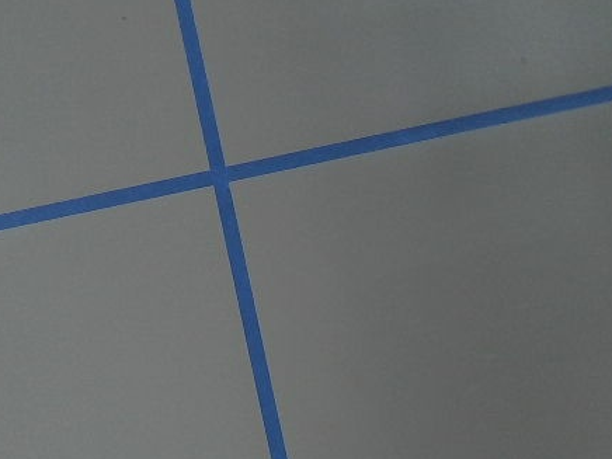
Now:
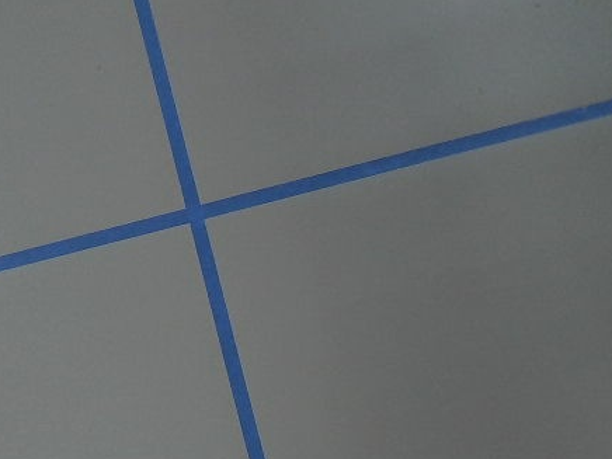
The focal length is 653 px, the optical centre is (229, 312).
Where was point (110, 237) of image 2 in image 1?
[129, 197]
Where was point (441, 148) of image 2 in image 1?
[479, 118]
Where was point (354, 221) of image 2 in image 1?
[385, 191]
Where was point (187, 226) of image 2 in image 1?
[210, 189]
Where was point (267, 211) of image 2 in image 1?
[295, 176]
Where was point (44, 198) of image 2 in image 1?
[62, 153]
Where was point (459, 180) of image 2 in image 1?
[497, 153]
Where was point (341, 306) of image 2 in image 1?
[368, 279]
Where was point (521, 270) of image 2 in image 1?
[556, 249]
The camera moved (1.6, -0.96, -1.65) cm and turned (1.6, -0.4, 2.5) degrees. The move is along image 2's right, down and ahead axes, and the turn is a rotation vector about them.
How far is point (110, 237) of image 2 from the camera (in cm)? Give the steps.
Match in image 1: (129, 197)
Lens distortion: small
Without the rotation = (129, 197) rotated by (-1.6, 0.4, -2.5) degrees = (130, 220)
Shift in x = 130 - 110 = 20 px
Pixels from centre = 130 - 229 = -99 px
Depth = (focal length × move right - pixels from centre × move ahead) / shift = (653 × 1.6 - (-99) × (-1.65)) / 20 = (1044.8 - 163.35) / 20 = 881.45 / 20 = 44.1 cm
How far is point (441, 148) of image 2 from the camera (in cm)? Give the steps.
Match in image 1: (479, 118)
Lens distortion: small
Without the rotation = (479, 118) rotated by (-1.6, 0.4, -2.5) degrees = (474, 126)
Shift in x = 474 - 441 = 33 px
Pixels from centre = 474 - 229 = 245 px
Depth = (focal length × move right - pixels from centre × move ahead) / shift = (653 × 1.6 - 245 × (-1.65)) / 33 = (1044.8 - (-404.25)) / 33 = 1449.05 / 33 = 43.9 cm
